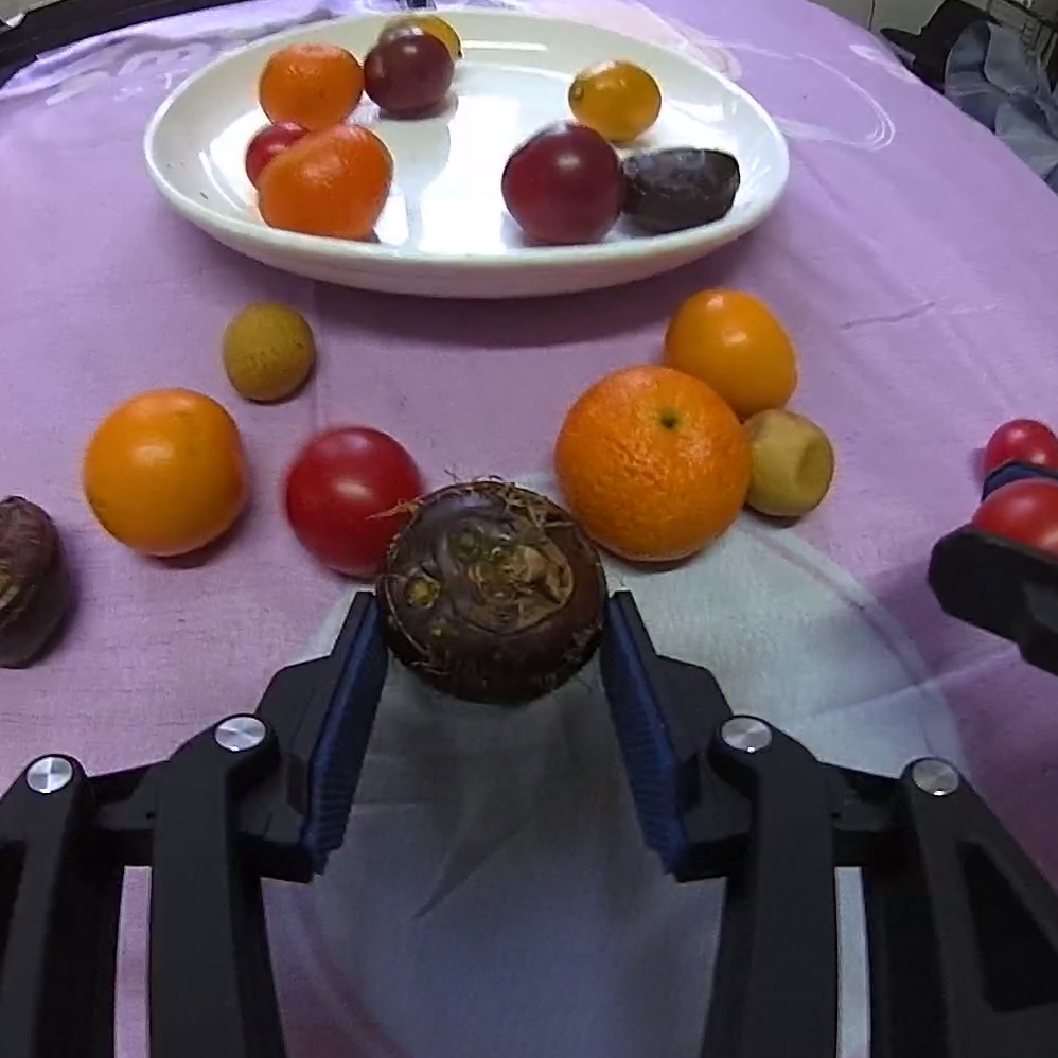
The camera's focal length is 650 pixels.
1. Estimate how far from the lens the red tomato seen at (350, 487) is.
12.8 cm
2. Estimate the dark brown fruit seen at (491, 593)'s real width, not how big it looks in the image.
3.9 cm
3. Camera-to-white plate range?
23.4 cm
